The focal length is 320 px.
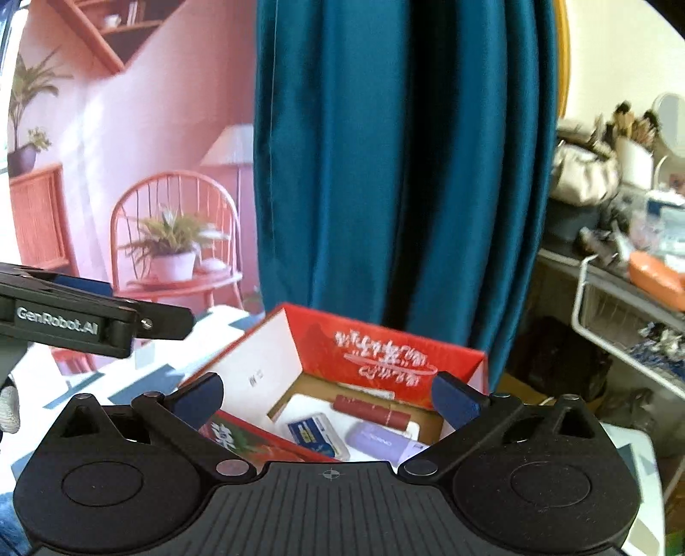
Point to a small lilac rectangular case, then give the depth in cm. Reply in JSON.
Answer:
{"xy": [377, 441], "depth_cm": 34.1}

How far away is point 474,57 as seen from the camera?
0.981ft

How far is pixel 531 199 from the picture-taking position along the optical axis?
419mm

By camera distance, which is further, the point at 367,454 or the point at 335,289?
the point at 335,289

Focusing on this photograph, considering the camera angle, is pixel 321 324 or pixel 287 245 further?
pixel 287 245

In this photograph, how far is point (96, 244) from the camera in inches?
30.94

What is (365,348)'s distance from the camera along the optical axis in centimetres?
45.0

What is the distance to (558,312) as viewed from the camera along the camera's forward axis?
834 millimetres

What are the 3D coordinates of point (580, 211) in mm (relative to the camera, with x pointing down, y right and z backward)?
(-169, 493, -464)

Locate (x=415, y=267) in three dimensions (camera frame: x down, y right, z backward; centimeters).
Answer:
(-5.0, 14.5, -51.1)

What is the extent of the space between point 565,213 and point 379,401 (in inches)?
19.65

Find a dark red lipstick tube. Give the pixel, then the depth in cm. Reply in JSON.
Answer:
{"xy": [373, 413], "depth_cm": 38.7}

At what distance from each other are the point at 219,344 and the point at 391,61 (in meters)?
0.56

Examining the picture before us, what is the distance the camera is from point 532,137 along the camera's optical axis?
1.181ft

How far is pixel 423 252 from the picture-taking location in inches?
19.27

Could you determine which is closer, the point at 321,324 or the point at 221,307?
the point at 321,324

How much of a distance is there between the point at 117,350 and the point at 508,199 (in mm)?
505

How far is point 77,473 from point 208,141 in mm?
990

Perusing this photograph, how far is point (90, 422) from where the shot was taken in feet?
0.21
